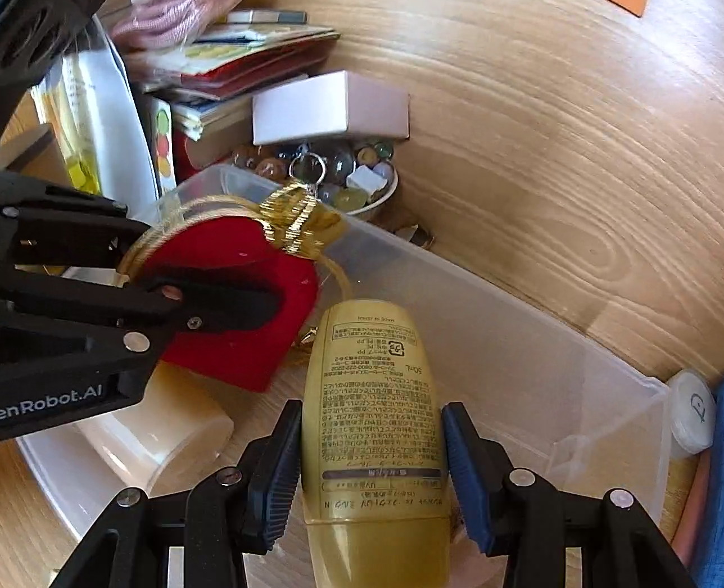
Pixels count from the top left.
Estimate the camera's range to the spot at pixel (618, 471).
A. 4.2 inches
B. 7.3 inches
A.
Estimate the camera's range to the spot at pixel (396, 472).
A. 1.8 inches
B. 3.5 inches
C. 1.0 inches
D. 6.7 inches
B.
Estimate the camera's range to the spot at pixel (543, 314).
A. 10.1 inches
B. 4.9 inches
B.
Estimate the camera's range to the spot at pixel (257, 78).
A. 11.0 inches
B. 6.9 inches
B.
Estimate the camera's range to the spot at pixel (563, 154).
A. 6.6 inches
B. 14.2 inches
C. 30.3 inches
A.
